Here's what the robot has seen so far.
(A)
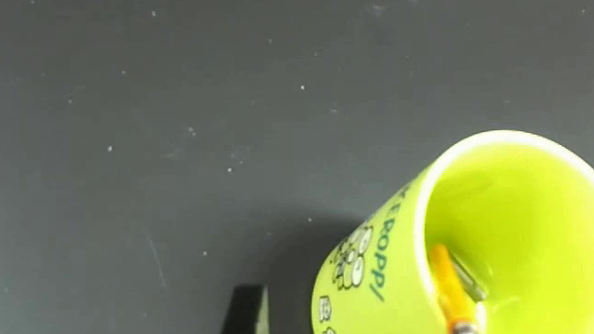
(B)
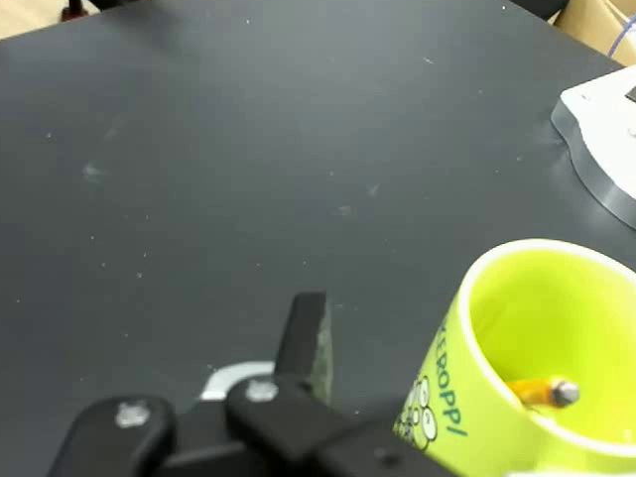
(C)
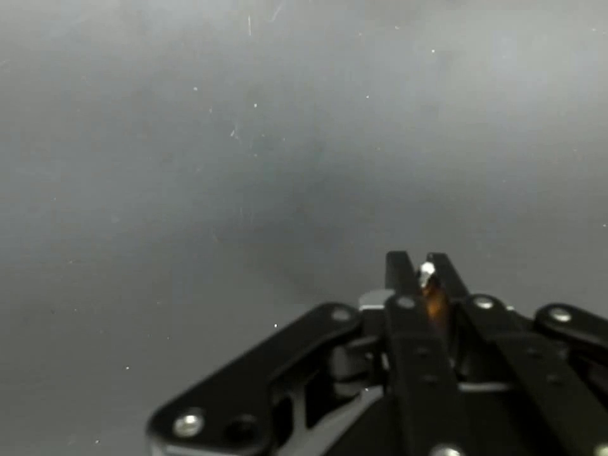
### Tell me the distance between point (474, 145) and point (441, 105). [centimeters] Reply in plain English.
It comes to 2.9 centimetres.

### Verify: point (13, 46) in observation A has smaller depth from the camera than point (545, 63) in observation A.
yes

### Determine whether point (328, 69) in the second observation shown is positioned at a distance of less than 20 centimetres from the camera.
no

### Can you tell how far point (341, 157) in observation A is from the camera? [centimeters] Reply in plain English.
Its depth is about 31.2 centimetres.

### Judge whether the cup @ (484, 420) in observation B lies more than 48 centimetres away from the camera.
no

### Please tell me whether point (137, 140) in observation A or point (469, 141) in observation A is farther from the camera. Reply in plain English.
Point (137, 140) in observation A is further away.

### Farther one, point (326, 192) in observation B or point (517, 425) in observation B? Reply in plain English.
Point (326, 192) in observation B is more distant.

